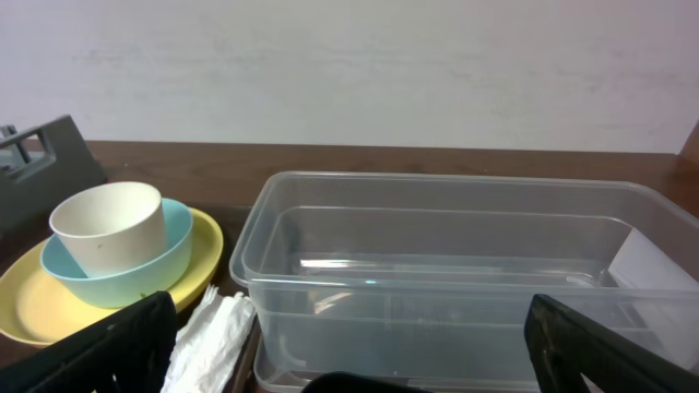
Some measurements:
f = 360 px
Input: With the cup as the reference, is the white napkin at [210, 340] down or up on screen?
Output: down
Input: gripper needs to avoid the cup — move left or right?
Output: right
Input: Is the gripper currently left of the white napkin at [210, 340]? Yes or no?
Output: no
